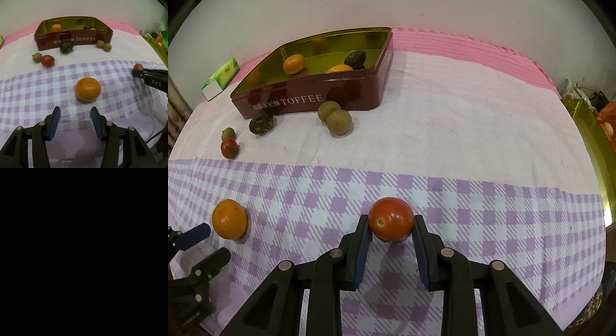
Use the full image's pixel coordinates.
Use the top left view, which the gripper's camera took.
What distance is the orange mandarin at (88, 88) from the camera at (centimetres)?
~11.3 cm

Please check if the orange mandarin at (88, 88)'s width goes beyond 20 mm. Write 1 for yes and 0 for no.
1

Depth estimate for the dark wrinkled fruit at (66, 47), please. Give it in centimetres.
~17.4 cm

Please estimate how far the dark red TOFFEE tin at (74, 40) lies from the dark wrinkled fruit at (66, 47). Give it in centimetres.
~4.5 cm

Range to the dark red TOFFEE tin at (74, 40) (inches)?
~7.7 in

